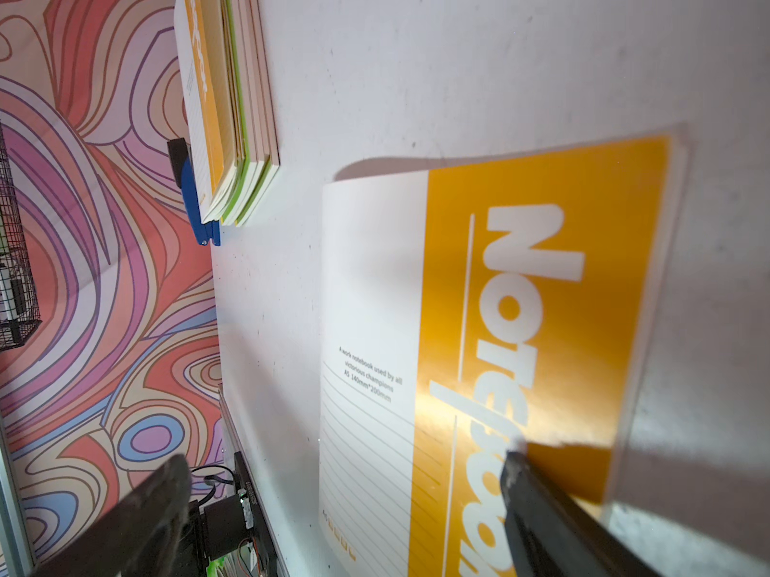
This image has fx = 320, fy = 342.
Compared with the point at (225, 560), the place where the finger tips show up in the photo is higher.
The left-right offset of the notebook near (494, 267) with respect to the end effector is 43 mm right.
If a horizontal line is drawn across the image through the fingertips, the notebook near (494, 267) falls above it.
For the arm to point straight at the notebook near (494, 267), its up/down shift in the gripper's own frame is 49 mm up.
